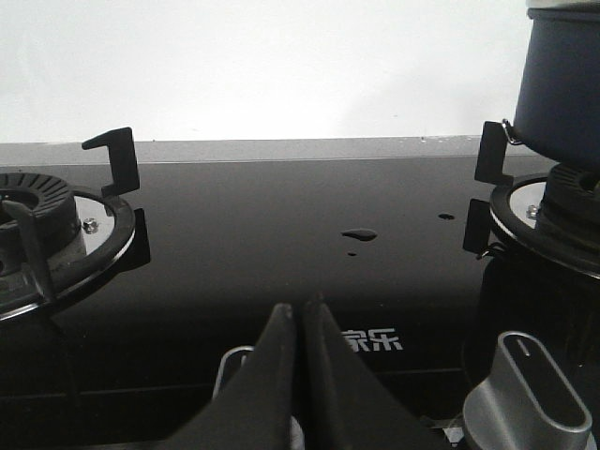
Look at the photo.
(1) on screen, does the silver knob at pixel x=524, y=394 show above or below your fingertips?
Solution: below
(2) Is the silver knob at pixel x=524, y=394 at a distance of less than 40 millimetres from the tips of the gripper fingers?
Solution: no
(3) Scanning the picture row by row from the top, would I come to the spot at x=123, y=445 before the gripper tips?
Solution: no
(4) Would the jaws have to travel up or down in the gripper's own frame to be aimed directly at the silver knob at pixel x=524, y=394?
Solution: down
